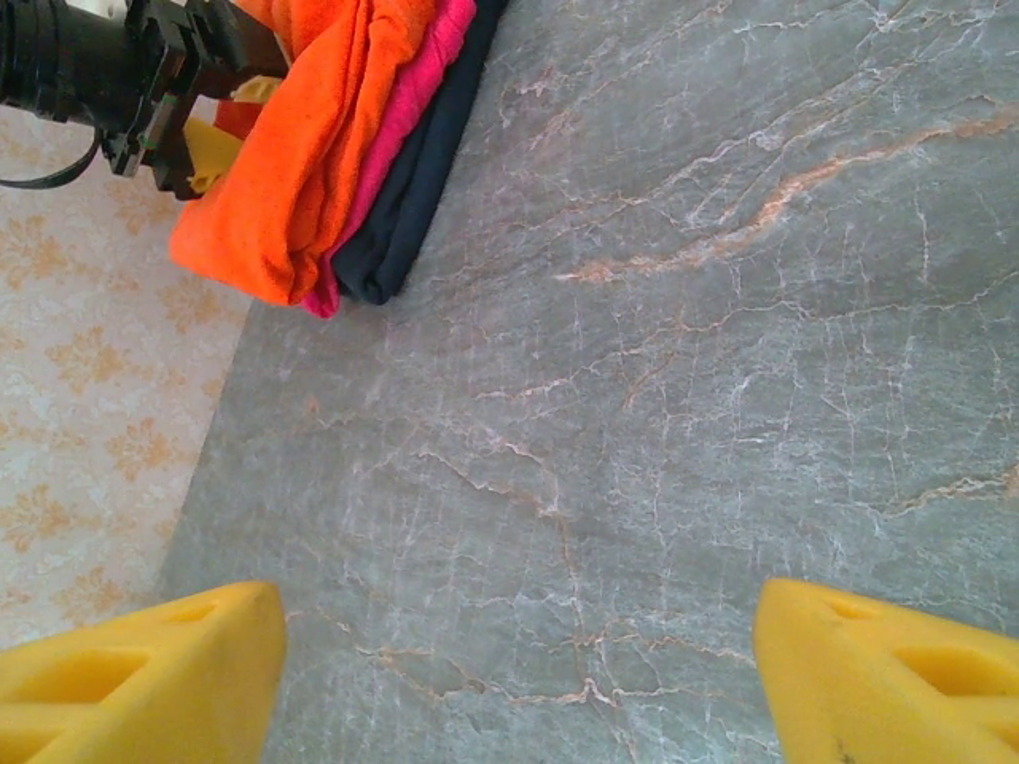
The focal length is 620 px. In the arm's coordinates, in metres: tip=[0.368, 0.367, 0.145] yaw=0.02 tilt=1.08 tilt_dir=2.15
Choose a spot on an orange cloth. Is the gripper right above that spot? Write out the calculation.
Orange cloth: pixel (260, 231)
Spot straight below the gripper: (824, 618)
Error right in the image ≈ -0.224 m
Error up in the image ≈ 0.196 m
Image right, in the arm's axes = (cos(yaw), sin(yaw)) = (cos(0.02), sin(0.02)) = (1.000, 0.020)
Image up, in the arm's axes = (-sin(yaw), cos(yaw)) = (-0.020, 1.000)
Move = error right × image right + error up × image up = -0.224 × (1.000, 0.020) + 0.196 × (-0.020, 1.000) = (-0.228, 0.192) m
Goal = tip + move = (0.368, 0.367) + (-0.228, 0.192) = (0.140, 0.559) m
Distance to move = √((-0.228)² + 0.192²) = 0.298 m
Lined up (within 0.02 m)? 0.298 ≥ 0.02, so no
